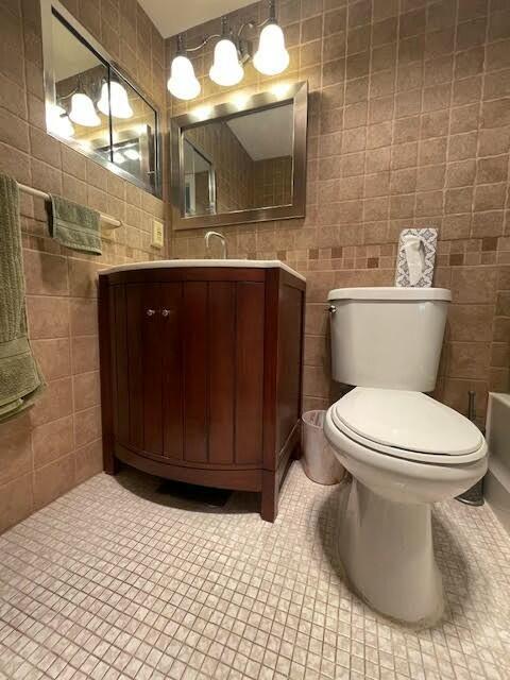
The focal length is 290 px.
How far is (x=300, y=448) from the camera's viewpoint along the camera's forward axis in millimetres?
1341

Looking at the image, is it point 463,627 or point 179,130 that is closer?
point 463,627

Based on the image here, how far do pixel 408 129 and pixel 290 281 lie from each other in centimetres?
82

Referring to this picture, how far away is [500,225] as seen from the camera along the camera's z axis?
1.08 m

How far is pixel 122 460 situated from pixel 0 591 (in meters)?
0.46

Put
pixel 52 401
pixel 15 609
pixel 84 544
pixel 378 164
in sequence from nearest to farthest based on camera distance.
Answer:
pixel 15 609
pixel 84 544
pixel 52 401
pixel 378 164

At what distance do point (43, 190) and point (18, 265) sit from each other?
31 cm

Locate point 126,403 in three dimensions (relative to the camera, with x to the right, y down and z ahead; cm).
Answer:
(-48, 24, 108)

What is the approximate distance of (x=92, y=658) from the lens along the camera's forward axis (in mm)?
575

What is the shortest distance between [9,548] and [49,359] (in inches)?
22.2

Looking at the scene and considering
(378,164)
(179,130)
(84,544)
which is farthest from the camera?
(179,130)

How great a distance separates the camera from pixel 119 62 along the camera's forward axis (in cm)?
124

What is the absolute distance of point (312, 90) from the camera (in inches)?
50.1

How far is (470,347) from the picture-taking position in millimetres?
1151

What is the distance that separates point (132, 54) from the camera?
1298 mm

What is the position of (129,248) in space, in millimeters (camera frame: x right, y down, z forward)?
(-581, -424, 1323)

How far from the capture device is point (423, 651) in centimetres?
59

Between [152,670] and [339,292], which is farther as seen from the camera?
[339,292]

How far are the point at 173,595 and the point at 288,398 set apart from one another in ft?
2.17

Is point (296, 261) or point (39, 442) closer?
point (39, 442)

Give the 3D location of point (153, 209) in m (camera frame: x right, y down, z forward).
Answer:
(-0.52, -0.66, 1.46)

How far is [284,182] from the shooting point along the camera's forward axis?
1346 millimetres

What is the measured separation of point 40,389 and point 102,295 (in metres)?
0.42
